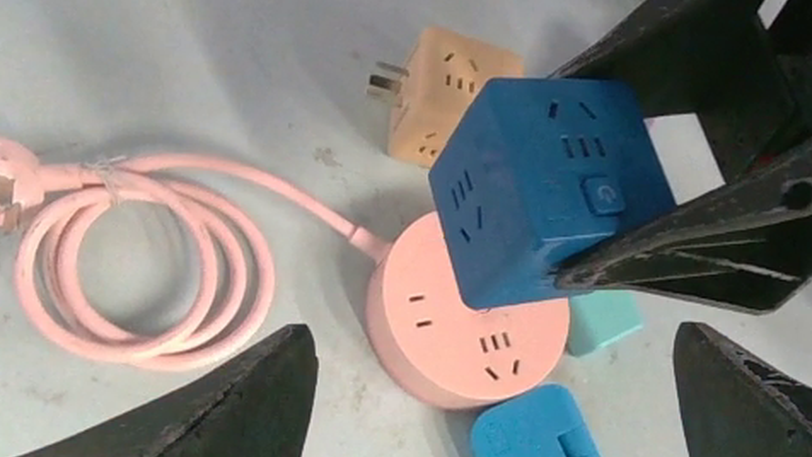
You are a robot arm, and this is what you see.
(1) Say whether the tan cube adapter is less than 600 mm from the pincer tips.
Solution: yes
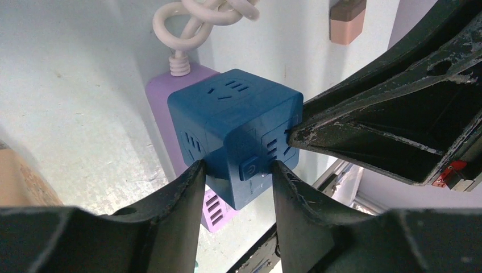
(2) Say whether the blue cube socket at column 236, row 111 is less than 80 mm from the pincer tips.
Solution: yes
